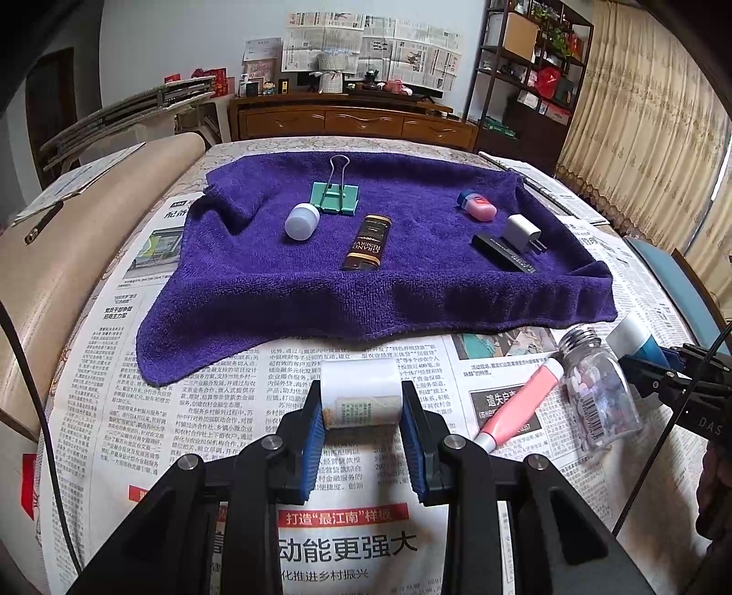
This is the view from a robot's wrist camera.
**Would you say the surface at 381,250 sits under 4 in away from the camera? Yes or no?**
no

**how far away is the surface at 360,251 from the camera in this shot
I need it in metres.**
About 0.184 m.

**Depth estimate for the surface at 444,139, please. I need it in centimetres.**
The camera is 175.3 cm from the surface at 444,139.

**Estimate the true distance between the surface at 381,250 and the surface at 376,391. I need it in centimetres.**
Estimated: 11.6 cm.

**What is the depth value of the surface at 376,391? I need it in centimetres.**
About 10.2 cm from the camera.

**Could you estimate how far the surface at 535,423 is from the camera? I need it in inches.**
It's 5.1 in away.

